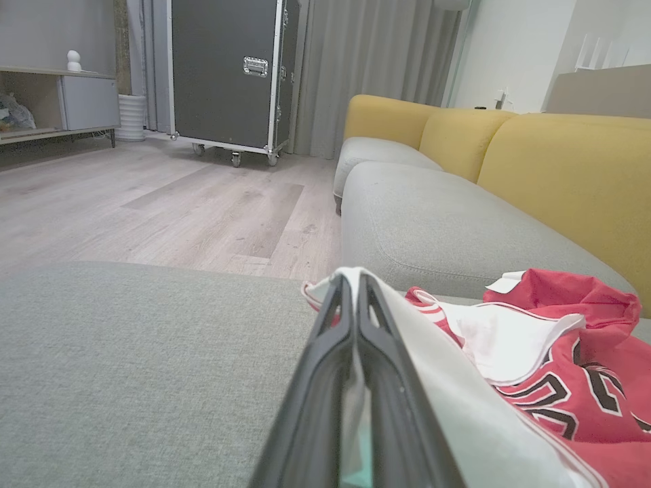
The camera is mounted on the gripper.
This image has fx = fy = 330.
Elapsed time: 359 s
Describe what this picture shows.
A gripper pinches white fabric beside a red and white jersey on a grey and yellow sofa, with a wood-look floor, a dark wheeled case and grey curtains in the background.
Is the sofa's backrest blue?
No, the sofa's backrest is yellow.
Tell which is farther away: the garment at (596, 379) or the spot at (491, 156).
the spot at (491, 156)
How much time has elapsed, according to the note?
359 seconds
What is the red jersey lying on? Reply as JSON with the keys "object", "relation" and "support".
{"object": "red jersey", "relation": "on", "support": "sofa"}
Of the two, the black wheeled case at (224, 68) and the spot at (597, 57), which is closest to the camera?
the spot at (597, 57)
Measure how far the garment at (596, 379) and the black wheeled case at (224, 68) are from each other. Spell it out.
eight feet
